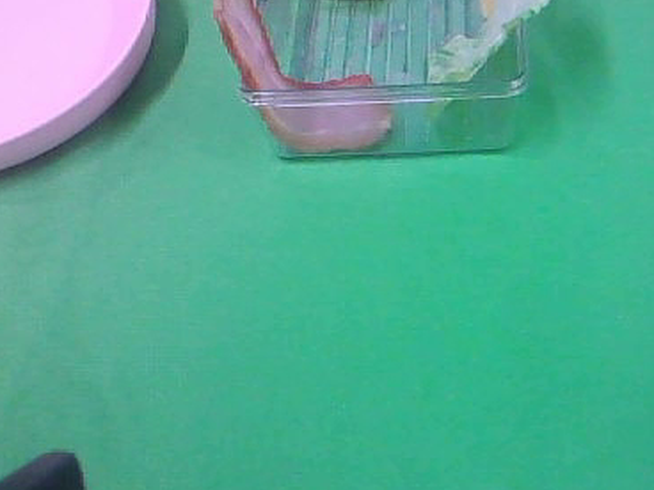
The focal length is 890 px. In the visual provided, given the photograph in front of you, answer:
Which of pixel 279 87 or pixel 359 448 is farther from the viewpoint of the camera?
pixel 279 87

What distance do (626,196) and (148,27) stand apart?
0.263 m

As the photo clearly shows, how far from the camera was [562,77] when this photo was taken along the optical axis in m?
0.452

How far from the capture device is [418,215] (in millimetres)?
414

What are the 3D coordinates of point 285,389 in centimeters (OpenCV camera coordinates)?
(-1.7, 6.0, 37.2)

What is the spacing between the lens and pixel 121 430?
37.4 centimetres

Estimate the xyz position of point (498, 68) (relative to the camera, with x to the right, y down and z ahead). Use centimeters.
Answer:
(7.6, -7.8, 39.1)

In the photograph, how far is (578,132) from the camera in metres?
0.429

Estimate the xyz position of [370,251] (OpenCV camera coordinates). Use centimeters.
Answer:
(2.0, 0.3, 40.6)

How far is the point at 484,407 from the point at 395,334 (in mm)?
51

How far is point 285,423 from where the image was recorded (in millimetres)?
363

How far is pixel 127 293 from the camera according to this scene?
1.361 feet

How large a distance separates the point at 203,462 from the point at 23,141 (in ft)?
0.620

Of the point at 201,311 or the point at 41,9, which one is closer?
the point at 201,311

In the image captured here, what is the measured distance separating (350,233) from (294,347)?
0.208 feet

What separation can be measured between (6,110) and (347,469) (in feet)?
0.903

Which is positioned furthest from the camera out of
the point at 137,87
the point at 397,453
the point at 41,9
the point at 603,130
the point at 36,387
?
the point at 41,9

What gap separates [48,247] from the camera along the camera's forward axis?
439 mm

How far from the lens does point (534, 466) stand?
0.334 m

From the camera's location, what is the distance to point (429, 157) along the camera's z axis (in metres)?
0.434

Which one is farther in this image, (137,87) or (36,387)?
(137,87)

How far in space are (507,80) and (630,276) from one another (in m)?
0.101

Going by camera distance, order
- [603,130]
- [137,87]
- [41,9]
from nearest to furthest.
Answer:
1. [603,130]
2. [137,87]
3. [41,9]
